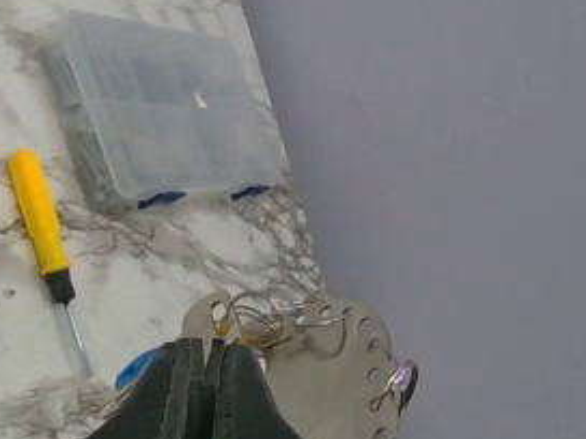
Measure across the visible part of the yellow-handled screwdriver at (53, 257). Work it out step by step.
True size ≈ 14.5 cm
Edge pixels: (19, 150), (91, 373)
Size in the image = √((91 - 19)² + (373 - 150)²) = 234 px
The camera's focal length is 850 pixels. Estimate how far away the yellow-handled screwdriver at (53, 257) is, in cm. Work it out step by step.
Depth = focal length · true size / size in the image = 850 · 14.5 / 234 = 52.7 cm
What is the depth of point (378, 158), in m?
0.809
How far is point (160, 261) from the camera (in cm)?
61.5
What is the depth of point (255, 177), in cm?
67.8
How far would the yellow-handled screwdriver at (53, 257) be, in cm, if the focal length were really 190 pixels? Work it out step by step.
Depth = focal length · true size / size in the image = 190 · 14.5 / 234 = 11.8 cm
